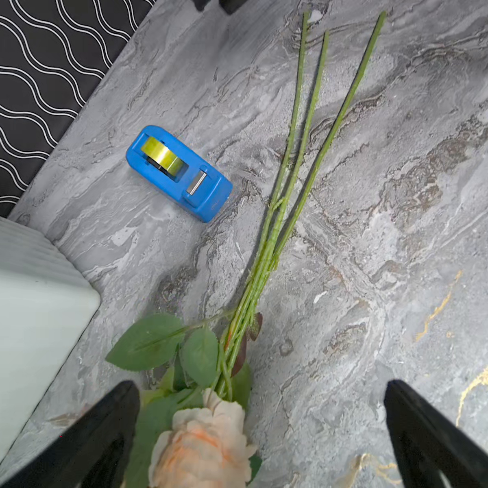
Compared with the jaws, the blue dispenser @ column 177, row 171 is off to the left.
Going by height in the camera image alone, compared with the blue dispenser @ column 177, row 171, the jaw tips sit lower.
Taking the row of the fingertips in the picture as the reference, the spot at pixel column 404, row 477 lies below it.
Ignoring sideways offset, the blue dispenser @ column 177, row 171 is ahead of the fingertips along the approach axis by 21.2 cm.
